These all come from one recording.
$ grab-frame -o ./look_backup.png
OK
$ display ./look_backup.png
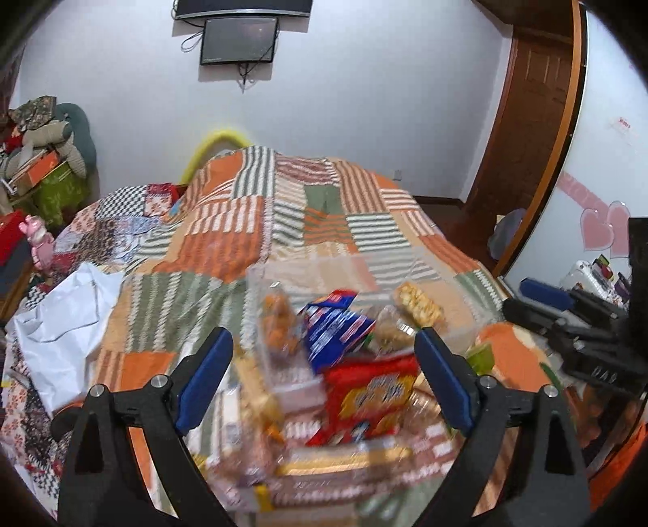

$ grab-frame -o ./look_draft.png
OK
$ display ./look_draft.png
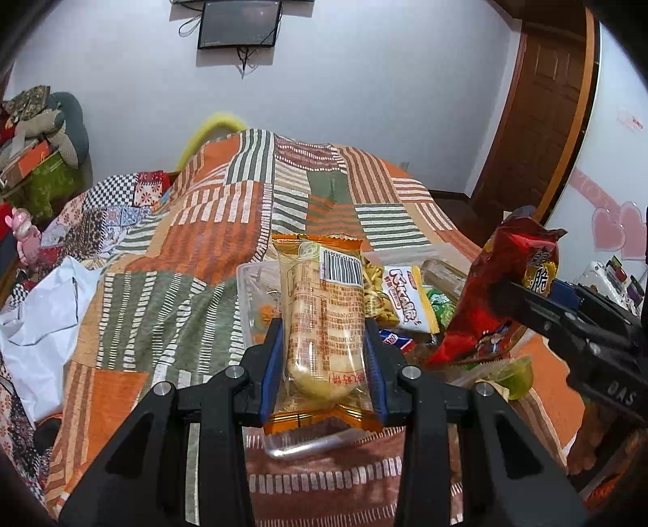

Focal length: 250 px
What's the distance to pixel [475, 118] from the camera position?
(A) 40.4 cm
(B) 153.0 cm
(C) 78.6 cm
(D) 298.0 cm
(B) 153.0 cm
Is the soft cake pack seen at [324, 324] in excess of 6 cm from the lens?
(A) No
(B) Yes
(B) Yes
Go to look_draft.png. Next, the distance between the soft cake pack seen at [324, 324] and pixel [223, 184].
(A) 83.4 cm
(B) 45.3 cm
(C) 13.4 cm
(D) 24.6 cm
(B) 45.3 cm
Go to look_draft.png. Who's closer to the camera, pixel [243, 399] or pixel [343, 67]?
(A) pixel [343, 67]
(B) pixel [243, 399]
(B) pixel [243, 399]
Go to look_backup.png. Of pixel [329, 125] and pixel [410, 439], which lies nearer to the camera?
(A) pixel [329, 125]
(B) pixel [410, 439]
(B) pixel [410, 439]
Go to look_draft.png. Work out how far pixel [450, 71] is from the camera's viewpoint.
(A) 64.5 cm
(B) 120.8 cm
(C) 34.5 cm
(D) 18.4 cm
(B) 120.8 cm
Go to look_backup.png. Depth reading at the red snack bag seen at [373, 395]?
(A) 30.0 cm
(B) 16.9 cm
(B) 16.9 cm
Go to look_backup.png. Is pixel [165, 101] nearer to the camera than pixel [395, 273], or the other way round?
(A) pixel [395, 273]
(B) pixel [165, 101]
(A) pixel [395, 273]
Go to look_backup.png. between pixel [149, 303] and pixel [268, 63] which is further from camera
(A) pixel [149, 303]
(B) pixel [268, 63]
(B) pixel [268, 63]
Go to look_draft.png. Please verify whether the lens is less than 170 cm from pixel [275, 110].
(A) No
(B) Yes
(B) Yes
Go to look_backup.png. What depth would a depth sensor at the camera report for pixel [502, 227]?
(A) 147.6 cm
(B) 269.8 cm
(A) 147.6 cm
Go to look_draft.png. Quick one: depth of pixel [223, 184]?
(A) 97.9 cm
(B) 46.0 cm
(B) 46.0 cm
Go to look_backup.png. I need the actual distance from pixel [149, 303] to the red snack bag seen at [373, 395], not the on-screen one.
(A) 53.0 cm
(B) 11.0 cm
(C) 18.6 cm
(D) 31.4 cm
(D) 31.4 cm
